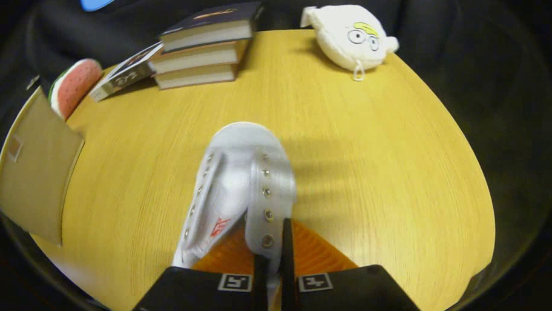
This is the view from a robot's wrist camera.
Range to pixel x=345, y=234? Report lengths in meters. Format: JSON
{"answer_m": 0.167}
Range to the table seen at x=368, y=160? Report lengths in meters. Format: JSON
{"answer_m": 0.210}
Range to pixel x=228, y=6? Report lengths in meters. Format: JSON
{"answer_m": 0.364}
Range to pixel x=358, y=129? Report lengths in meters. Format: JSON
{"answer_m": 0.238}
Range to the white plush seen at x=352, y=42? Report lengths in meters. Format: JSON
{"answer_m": 0.260}
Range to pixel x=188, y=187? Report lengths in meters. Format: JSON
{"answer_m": 0.211}
